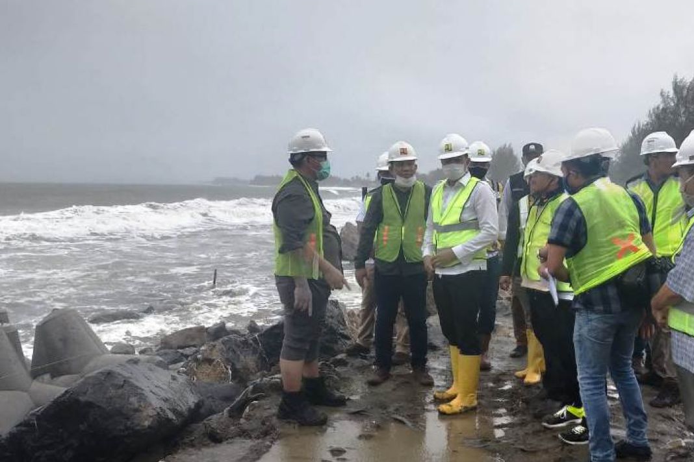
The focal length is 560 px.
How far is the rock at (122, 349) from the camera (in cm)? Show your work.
Opposite edges: (110, 348), (135, 349)
Actual size ≈ 35.0 cm
Apparent size = √((135 - 110)² + (349 - 348)²) = 25 px
Depth = focal length × actual size / apparent size = 560 × 35.0 / 25 = 784.0 cm
